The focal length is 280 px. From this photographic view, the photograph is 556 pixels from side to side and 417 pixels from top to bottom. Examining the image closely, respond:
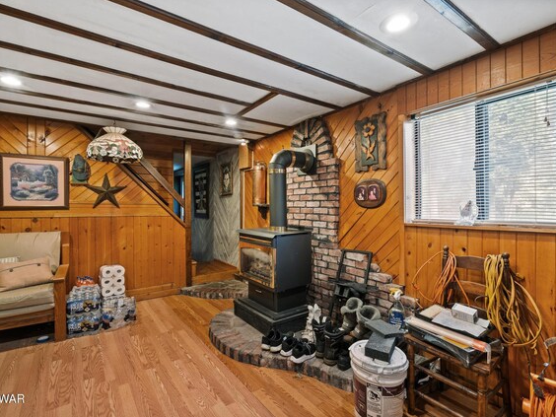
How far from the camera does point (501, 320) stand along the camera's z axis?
1.86 meters

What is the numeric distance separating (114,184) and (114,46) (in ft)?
7.79

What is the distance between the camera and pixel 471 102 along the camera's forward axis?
6.89 feet

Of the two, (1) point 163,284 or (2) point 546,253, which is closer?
(2) point 546,253

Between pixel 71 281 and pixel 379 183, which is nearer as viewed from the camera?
pixel 379 183

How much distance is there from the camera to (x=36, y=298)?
2.56 meters

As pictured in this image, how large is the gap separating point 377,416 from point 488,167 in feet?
5.88

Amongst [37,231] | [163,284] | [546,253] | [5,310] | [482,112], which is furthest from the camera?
[163,284]

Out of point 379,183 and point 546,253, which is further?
point 379,183

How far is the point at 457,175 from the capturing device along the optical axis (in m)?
2.21

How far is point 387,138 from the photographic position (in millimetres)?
2614

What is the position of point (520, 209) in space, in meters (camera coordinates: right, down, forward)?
(1.57, 0.01, 1.90)

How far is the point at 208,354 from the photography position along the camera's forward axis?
2502 millimetres

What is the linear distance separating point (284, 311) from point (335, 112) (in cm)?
217

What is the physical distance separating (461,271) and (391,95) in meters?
1.59

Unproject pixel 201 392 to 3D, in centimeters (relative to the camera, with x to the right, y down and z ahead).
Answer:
(-55, 132, 200)

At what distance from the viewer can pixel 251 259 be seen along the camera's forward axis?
3.11 metres

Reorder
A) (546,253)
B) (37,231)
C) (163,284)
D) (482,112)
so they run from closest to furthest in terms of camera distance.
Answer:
1. (546,253)
2. (482,112)
3. (37,231)
4. (163,284)

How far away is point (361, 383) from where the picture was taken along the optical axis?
1.73m

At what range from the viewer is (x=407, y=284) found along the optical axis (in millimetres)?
2462

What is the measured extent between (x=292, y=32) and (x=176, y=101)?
5.02ft

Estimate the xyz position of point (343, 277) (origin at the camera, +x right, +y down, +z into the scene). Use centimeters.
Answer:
(68, 72, 298)

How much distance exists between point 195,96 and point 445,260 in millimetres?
2541
